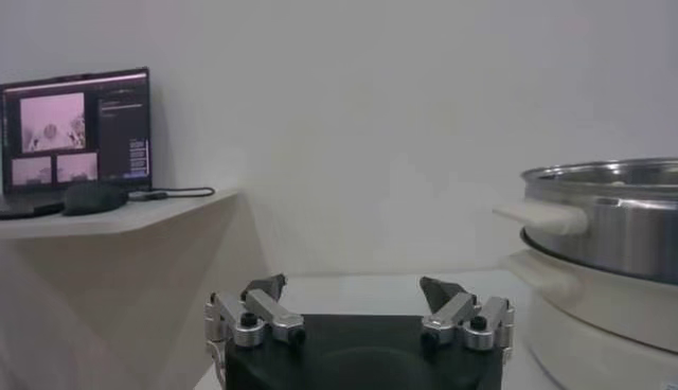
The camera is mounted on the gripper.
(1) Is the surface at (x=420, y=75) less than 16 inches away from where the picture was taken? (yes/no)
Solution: no
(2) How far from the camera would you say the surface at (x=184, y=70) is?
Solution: roughly 28.7 inches
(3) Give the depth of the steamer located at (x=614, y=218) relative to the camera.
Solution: roughly 10.7 inches
